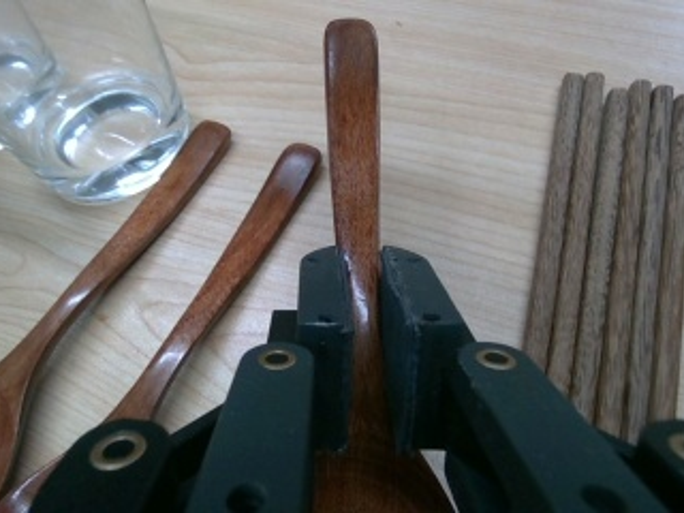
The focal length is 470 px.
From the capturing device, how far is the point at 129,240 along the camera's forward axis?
0.519ft

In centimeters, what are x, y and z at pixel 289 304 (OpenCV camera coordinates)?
(-1.7, 1.5, 14.8)

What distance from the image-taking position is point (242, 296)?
151mm

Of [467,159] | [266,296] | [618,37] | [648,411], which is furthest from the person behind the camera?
[618,37]

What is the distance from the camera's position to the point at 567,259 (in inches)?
5.60

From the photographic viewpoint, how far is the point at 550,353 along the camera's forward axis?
13.1 centimetres

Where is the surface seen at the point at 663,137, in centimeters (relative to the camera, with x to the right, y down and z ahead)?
(11.0, -4.1, 16.3)

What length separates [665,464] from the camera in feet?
0.173

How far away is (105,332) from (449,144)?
13.9cm

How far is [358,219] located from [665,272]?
100 mm

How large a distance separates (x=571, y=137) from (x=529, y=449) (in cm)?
14.4

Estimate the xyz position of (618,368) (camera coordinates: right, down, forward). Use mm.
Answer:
(73, 30, 125)

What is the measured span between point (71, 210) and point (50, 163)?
0.026 metres

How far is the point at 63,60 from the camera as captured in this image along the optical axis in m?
0.133

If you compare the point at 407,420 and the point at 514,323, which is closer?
the point at 407,420

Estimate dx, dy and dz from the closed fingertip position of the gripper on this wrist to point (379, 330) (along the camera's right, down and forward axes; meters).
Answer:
(0.004, 0.008, -0.020)

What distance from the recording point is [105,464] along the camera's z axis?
5.1 centimetres

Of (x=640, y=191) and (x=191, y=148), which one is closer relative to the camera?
(x=640, y=191)

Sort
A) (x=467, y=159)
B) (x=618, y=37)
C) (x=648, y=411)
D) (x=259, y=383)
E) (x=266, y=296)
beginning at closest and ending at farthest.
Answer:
1. (x=259, y=383)
2. (x=648, y=411)
3. (x=266, y=296)
4. (x=467, y=159)
5. (x=618, y=37)

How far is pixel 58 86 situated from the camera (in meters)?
0.136

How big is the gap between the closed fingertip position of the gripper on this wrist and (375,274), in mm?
17

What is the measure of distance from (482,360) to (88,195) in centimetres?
16.0

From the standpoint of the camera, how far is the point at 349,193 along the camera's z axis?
0.097m

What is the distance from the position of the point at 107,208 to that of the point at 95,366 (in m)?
0.064

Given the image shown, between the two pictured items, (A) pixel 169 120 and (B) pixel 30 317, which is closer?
(B) pixel 30 317

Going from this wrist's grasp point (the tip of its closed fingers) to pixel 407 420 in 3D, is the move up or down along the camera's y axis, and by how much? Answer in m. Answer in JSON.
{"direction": "down", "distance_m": 0.021}

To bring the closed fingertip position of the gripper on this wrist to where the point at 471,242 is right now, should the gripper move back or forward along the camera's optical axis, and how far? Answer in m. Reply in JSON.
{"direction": "forward", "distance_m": 0.042}
